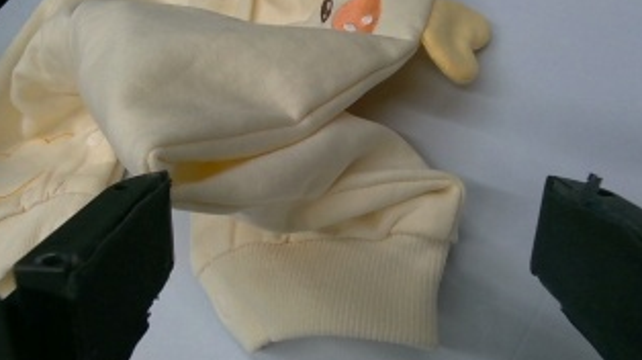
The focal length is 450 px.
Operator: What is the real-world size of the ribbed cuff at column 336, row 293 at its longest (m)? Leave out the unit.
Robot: 0.079
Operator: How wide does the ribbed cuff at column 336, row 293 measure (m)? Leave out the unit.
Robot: 0.030
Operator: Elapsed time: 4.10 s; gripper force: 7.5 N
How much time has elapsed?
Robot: 4.10 s
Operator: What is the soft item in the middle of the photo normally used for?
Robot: Wearing as clothing
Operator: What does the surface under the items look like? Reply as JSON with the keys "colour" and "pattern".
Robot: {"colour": "white", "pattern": "plain"}
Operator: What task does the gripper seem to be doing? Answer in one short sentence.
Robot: It seems to be handling or folding a cream-coloured garment.
